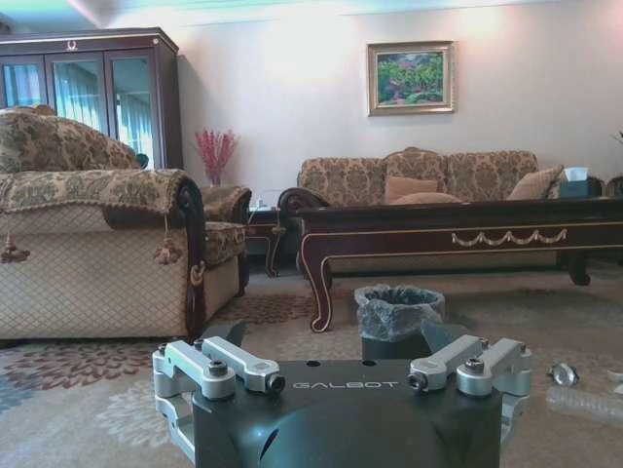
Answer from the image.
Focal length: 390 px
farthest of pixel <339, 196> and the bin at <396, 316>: pixel <339, 196>
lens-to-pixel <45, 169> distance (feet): 4.9
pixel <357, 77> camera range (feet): 11.8
